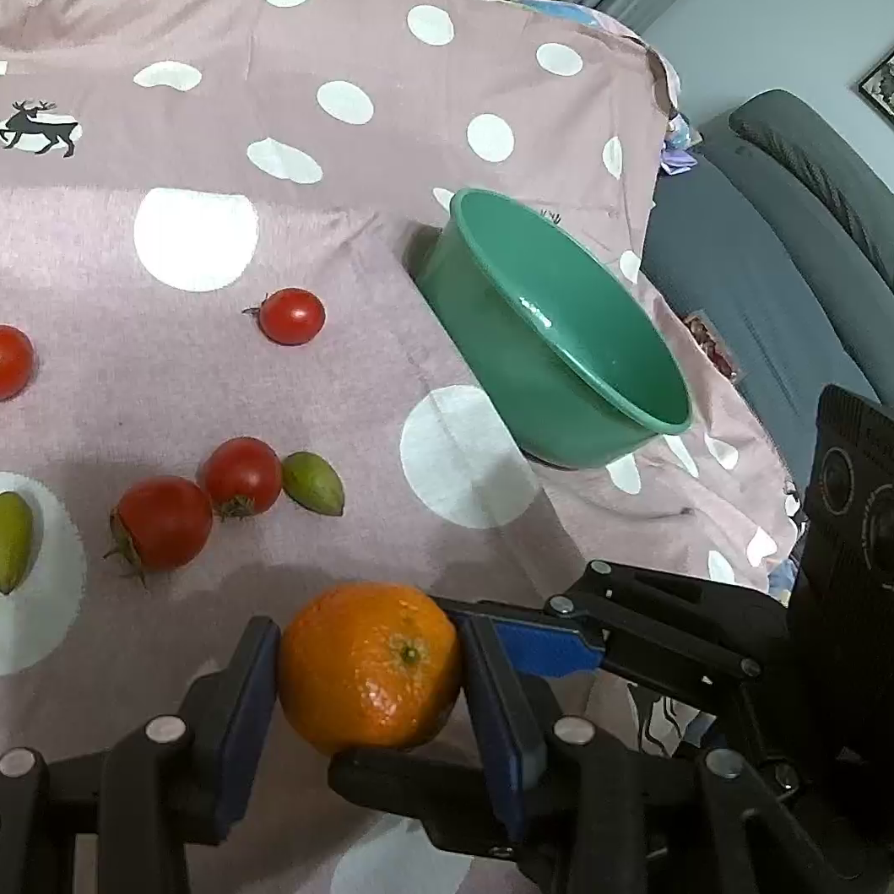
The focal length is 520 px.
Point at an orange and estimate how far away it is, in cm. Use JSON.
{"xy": [368, 660], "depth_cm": 9.9}
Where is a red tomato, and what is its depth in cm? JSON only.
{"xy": [241, 478], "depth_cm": 16.9}
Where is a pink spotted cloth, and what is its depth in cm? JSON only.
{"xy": [251, 123], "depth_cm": 35.4}
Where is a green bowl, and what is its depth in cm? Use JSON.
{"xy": [570, 360], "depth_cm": 22.1}
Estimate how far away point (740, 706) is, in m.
0.105
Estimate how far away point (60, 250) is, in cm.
18.7
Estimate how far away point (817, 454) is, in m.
0.105
